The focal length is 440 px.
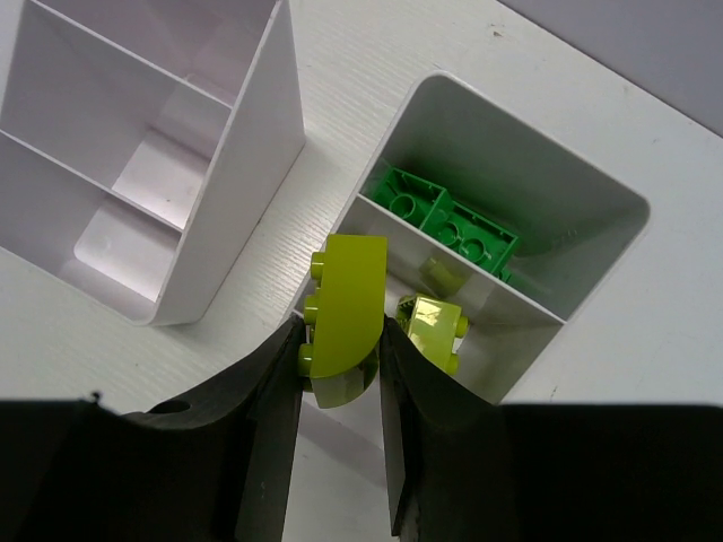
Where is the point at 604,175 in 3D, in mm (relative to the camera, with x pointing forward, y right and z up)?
(151, 84, 35)

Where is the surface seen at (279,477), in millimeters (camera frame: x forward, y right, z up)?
(97, -18, -44)

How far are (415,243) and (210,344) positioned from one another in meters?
0.15

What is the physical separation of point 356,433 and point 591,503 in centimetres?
25.1

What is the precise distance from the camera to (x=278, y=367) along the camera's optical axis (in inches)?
3.90

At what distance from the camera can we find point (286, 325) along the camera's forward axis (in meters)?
0.13

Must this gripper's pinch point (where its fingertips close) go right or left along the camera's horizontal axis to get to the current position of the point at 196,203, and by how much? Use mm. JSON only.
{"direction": "left", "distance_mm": 61}

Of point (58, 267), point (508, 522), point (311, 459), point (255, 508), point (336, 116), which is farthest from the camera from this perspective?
point (336, 116)

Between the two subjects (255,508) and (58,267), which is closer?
(255,508)

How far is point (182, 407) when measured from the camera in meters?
0.07

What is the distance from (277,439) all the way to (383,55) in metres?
0.27

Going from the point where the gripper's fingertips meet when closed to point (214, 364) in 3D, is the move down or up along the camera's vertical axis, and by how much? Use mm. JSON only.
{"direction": "down", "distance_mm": 36}

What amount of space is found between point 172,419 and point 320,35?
293mm

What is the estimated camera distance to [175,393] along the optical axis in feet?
0.87

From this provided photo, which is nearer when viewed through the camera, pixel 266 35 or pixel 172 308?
pixel 266 35

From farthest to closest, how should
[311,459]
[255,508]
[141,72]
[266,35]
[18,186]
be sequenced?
[311,459] → [18,186] → [141,72] → [266,35] → [255,508]

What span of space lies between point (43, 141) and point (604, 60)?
0.34 meters

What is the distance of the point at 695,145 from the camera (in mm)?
298

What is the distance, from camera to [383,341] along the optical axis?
0.408ft

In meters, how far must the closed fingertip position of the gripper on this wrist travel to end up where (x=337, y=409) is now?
0.14

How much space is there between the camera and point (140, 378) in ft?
0.87

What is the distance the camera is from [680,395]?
0.28 metres

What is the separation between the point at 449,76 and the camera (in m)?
0.15

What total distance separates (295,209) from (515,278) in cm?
13.9

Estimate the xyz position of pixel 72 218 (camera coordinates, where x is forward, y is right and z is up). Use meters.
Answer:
(0.253, -0.167, 0.034)

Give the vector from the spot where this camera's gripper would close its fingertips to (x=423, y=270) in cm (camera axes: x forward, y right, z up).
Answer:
(6.3, 3.6, 2.0)
